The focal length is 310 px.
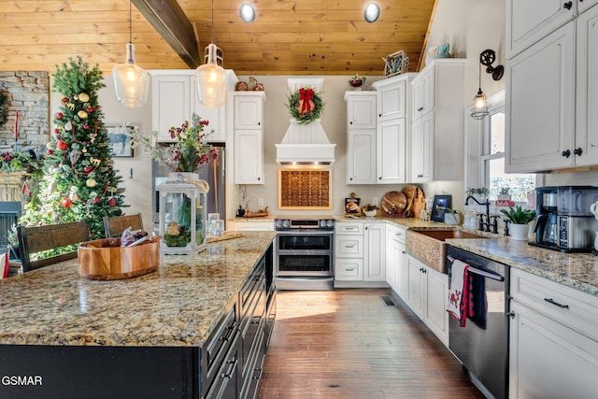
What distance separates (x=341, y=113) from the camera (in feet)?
15.3

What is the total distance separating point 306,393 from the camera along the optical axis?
193 centimetres

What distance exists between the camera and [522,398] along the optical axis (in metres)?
1.49

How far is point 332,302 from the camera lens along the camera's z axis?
3.49 metres

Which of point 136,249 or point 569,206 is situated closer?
point 136,249

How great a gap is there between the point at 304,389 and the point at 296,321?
39.3 inches

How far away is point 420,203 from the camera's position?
4.16 m

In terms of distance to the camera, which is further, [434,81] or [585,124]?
[434,81]

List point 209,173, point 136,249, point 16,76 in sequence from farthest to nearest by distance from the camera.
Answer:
point 16,76 > point 209,173 > point 136,249

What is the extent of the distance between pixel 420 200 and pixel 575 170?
7.59 ft

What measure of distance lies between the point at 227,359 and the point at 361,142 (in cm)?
362

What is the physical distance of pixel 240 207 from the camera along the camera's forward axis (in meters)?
4.58

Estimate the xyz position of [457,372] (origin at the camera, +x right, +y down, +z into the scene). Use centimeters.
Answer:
(111, 122, 215)

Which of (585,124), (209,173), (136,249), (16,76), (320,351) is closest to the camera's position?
(136,249)

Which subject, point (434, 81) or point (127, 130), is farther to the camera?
point (434, 81)

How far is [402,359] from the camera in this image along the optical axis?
231 centimetres

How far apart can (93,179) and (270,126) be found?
94.9 inches

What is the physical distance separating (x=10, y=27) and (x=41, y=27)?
1.30 ft

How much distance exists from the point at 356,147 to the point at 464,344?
2.82m

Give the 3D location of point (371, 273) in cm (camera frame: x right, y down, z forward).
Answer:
(93, 95, 393)

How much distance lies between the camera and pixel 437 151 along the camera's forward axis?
324cm

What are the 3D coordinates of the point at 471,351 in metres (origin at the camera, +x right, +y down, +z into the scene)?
(1.08, 0.96, 1.92)

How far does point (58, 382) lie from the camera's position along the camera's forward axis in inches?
29.3
